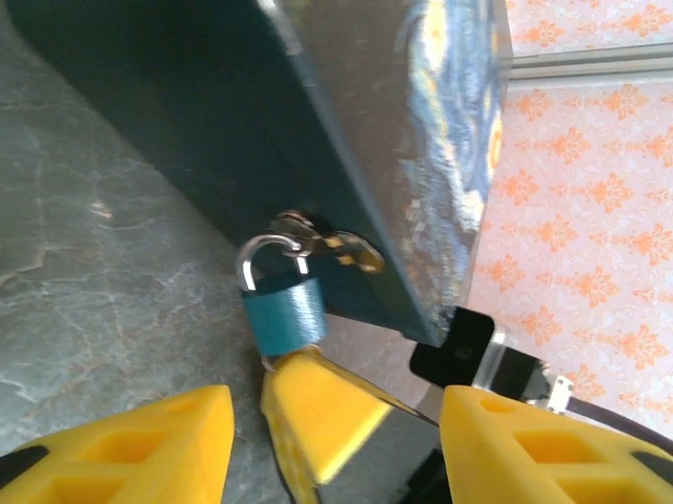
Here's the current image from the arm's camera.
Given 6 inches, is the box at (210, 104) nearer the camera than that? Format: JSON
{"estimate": true}

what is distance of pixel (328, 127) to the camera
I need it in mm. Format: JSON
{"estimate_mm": 78}

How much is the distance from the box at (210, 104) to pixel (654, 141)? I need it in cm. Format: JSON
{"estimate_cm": 71.2}

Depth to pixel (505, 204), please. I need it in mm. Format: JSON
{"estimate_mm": 672}

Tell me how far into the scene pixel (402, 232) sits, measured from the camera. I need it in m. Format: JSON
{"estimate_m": 0.117}

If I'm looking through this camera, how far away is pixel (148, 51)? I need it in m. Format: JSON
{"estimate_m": 0.082}

